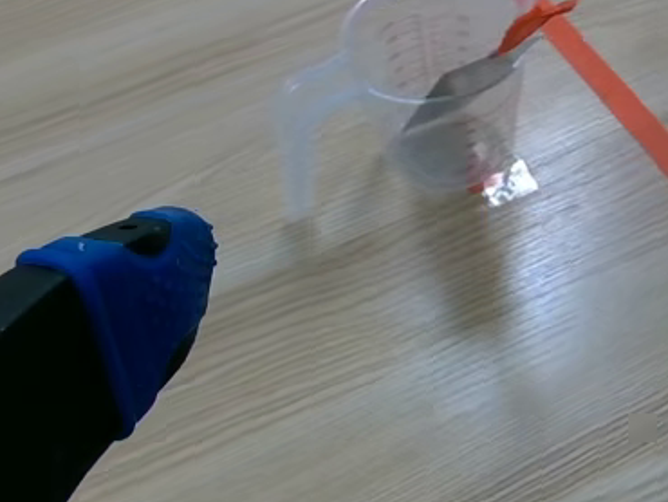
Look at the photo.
- which of the surface at 282,83 and the surface at 387,213 does the camera see from farther away
= surface at 282,83
- How far into the scene is the surface at 352,107, counting from the camera, in cm? No need to be exact. Digits only.
= 44
- How far off is the surface at 203,11 from the surface at 352,107, in cm? No need to be exact. Digits only.
= 15
- What's the z-distance of the surface at 203,11 from the camera, in cm? No need to be exact. Digits only.
= 51
- Is the distance from the camera to the surface at 640,55 smaller than the distance from the camera to the surface at 565,410? Answer yes or no.
= No
